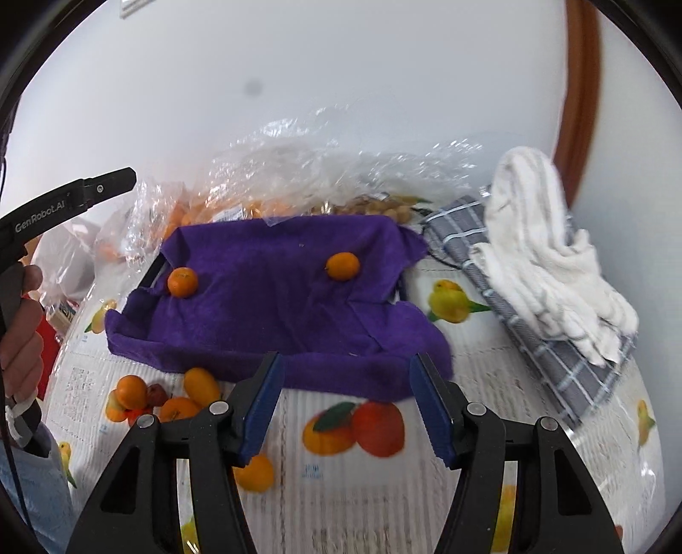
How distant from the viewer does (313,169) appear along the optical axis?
0.34 m

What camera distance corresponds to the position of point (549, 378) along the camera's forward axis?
18.6cm

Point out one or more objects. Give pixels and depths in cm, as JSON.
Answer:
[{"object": "yellowish oval fruit", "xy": [203, 386], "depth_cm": 19.2}, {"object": "purple towel", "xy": [273, 298], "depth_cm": 28.1}, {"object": "fruit-print tablecloth", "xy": [426, 490], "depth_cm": 15.2}, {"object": "single orange fruit", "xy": [256, 473], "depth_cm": 14.6}]

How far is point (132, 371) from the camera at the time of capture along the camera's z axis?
0.22 meters

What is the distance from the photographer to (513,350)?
230 millimetres

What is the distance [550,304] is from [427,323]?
13.5cm

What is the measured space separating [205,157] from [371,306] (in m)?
0.38

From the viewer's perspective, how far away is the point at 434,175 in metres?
0.29

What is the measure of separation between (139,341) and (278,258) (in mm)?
199

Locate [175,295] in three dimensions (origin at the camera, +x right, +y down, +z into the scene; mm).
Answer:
(-210, 7, 274)

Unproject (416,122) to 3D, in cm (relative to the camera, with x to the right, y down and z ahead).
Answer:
(11.5, -27.4, 35.4)

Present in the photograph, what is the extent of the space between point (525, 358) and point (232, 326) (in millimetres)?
310

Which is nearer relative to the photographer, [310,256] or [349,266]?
[349,266]

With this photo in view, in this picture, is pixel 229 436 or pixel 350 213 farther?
pixel 350 213

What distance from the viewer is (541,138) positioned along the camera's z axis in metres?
0.35

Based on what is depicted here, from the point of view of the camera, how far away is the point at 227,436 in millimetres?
62

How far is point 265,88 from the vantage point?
30.1 cm

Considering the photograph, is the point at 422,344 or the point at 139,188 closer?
the point at 422,344
